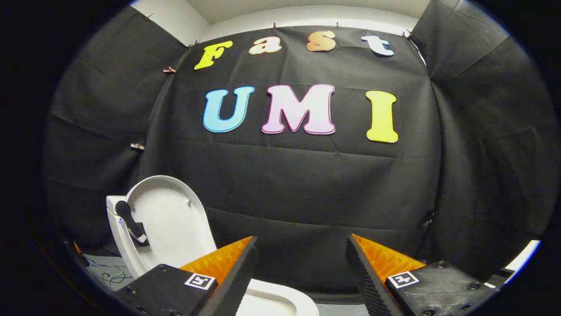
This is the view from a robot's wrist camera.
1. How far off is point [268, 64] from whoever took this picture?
99.3 cm.
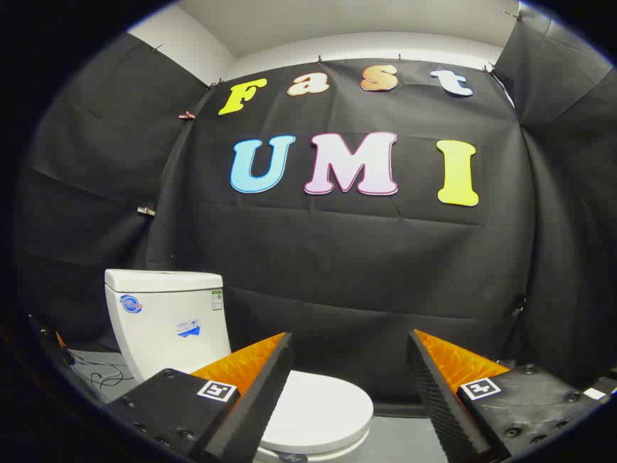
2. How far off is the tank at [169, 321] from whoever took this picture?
47.0 cm.
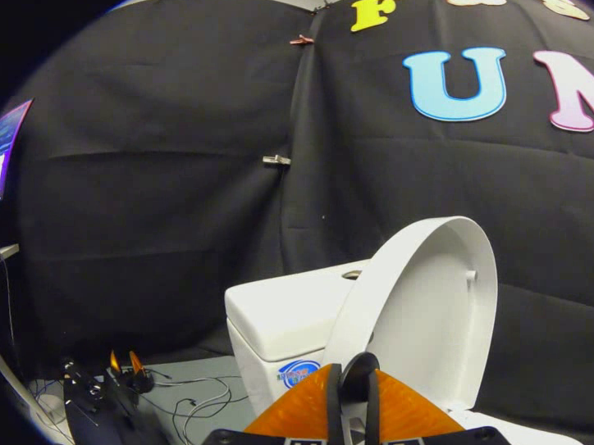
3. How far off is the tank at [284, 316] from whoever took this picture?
21.7 cm.
